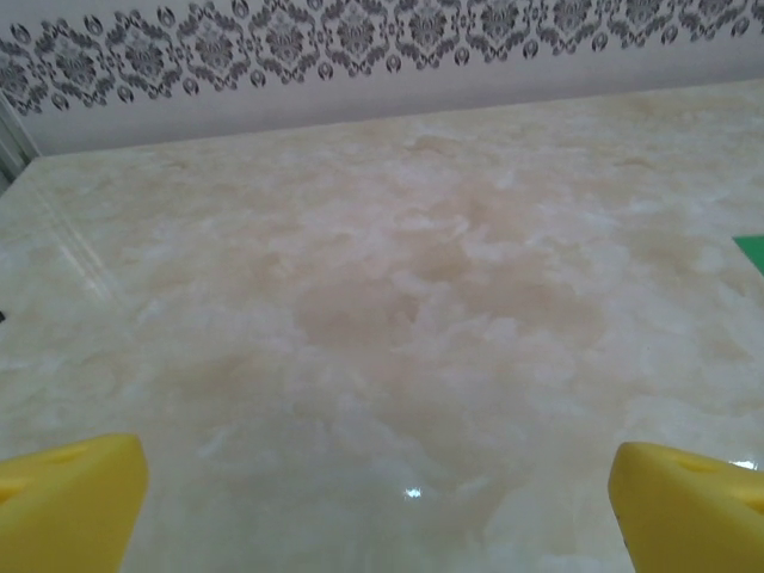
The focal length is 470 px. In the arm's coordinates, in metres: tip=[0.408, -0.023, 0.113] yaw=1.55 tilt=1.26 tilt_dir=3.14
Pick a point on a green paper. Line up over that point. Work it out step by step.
Green paper: at (752, 245)
Going straight down, the gripper lands: below the picture
Gap right in the picture ≈ 0.214 m
Gap up in the picture ≈ 0.172 m
Picture right, in the arm's axes = (cos(yaw), sin(yaw)) = (cos(1.55), sin(1.55)) = (0.021, 1.000)
Picture up, in the arm's axes = (-sin(yaw), cos(yaw)) = (-1.000, 0.021)
Move = gap right × picture right + gap up × picture up = 0.214 × (0.021, 1.000) + 0.172 × (-1.000, 0.021) = (-0.168, 0.218) m
Goal = tip + move = (0.408, -0.023) + (-0.168, 0.218) = (0.240, 0.195) m
Distance to move = √((-0.168)² + 0.218²) = 0.275 m
Already lined up (within 0.02 m)? 0.275 ≥ 0.02, so no
